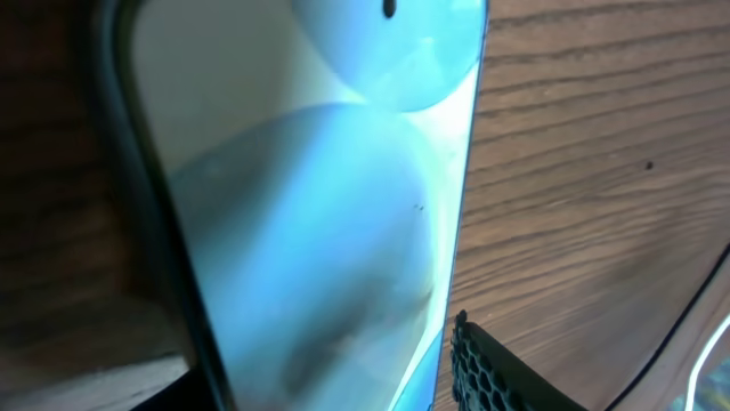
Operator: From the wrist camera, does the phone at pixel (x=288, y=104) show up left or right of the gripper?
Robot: left
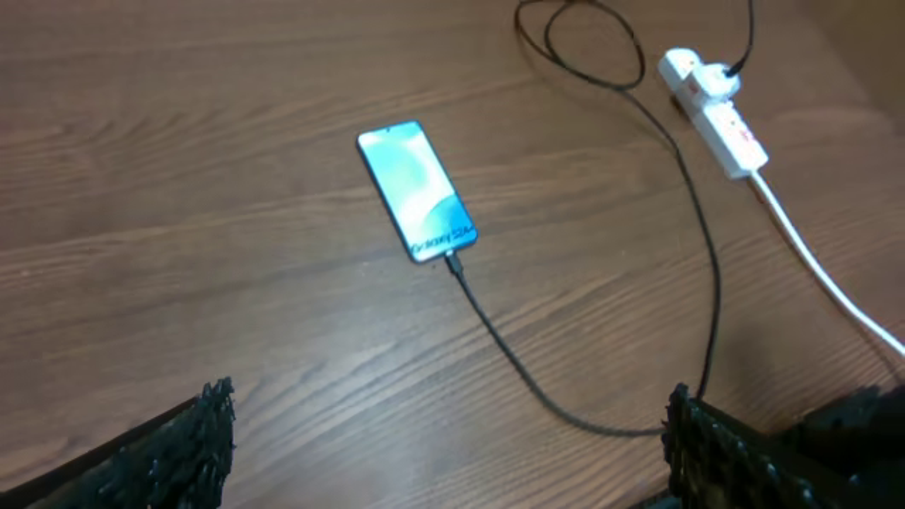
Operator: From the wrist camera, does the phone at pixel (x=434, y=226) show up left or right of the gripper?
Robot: left
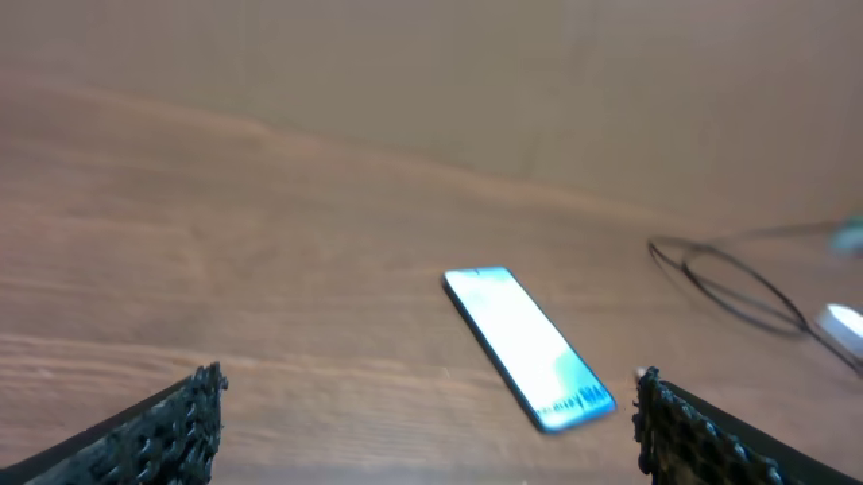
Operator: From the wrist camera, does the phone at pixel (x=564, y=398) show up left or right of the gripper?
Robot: right
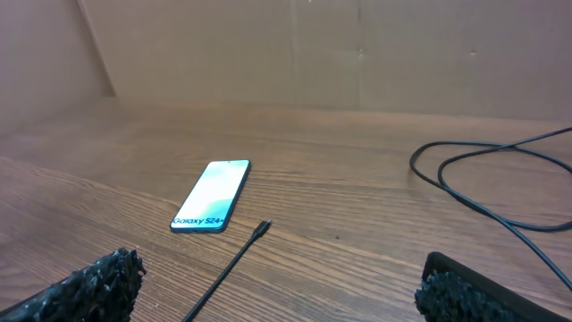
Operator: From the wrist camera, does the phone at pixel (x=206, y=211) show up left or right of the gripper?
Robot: left
